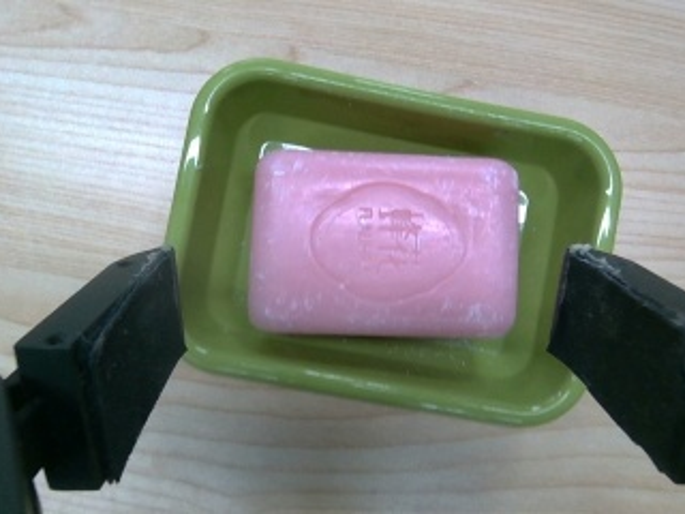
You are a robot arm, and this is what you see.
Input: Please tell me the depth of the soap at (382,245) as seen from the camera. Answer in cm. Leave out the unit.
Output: 12.3
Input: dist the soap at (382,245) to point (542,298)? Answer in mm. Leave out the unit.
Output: 61
